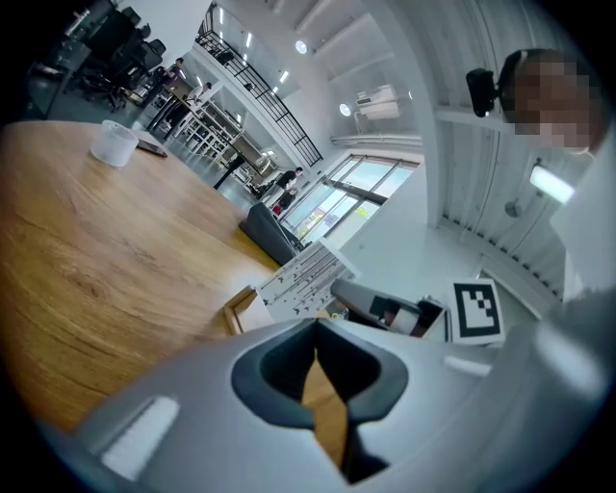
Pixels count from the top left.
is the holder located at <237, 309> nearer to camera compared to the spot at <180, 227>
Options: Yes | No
Yes
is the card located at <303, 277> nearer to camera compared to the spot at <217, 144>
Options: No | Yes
Yes
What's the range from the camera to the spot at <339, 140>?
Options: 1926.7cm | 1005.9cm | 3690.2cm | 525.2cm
525.2cm
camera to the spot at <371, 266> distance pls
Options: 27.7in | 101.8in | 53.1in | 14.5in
101.8in
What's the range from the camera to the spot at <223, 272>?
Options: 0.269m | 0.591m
0.269m
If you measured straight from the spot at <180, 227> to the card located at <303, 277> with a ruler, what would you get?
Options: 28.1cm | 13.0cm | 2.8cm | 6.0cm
28.1cm
